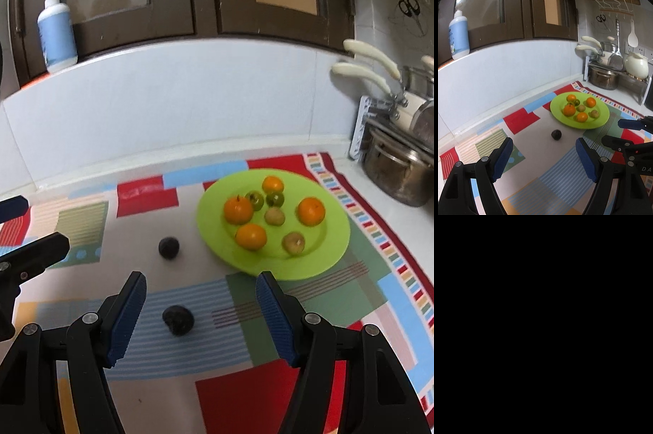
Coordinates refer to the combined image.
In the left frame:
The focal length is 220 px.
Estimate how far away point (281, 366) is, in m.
0.160
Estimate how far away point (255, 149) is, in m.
0.394
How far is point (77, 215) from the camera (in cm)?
34.8
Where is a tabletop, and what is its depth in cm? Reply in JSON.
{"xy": [373, 199], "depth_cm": 32.5}
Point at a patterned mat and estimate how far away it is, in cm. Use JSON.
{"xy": [254, 395], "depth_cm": 14.2}
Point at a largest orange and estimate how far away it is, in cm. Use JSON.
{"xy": [237, 210], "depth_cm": 28.2}
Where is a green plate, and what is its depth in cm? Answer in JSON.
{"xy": [337, 253], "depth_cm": 22.8}
